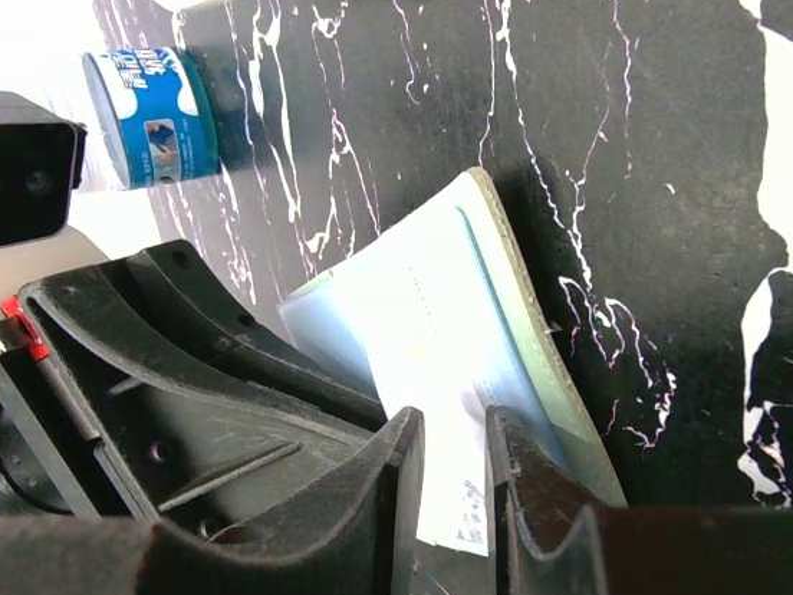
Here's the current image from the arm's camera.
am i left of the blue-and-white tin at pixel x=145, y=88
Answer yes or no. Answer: No.
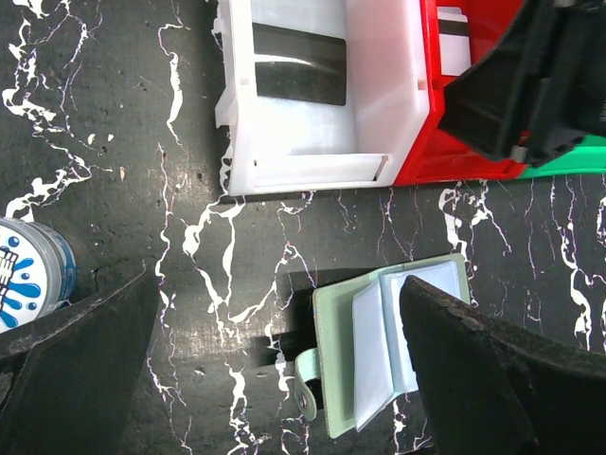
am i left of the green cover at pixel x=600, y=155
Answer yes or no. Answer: Yes.
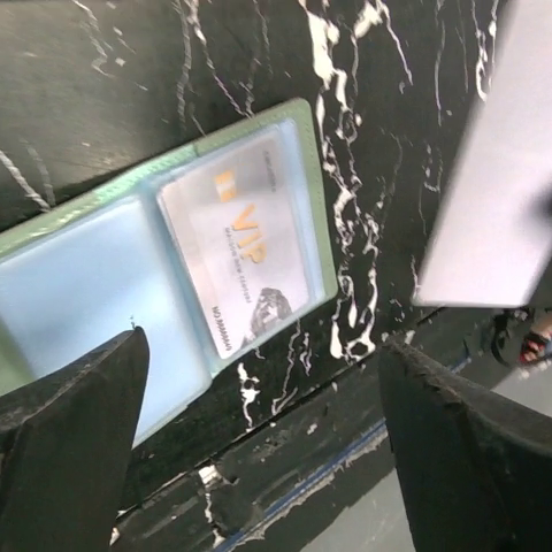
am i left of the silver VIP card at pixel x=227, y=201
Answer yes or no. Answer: No.
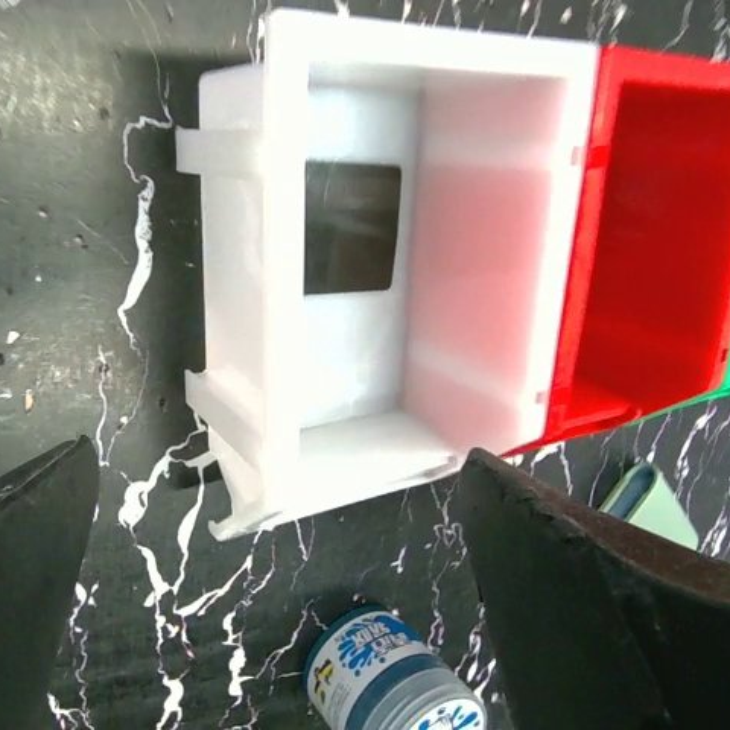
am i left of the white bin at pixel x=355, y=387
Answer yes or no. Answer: Yes.
